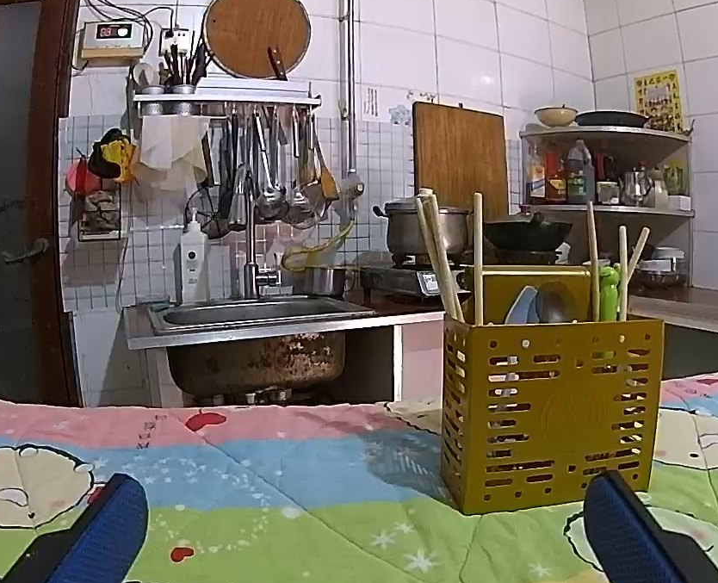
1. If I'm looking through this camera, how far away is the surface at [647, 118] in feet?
~6.5 feet
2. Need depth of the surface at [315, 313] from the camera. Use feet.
~4.3 feet
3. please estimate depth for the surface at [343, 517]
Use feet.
~1.1 feet
